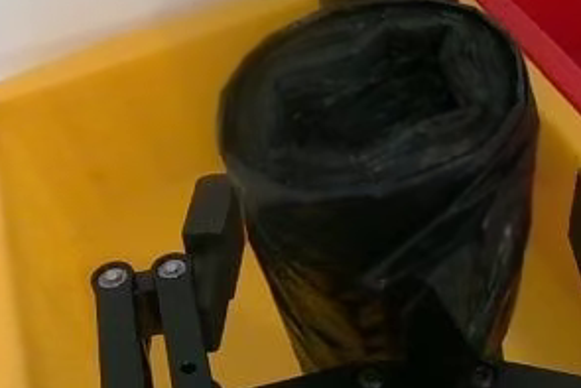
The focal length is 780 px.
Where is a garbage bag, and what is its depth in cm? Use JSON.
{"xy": [381, 182], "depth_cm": 10.9}
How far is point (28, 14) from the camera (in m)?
0.262
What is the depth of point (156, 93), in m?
0.287
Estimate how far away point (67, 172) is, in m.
0.289
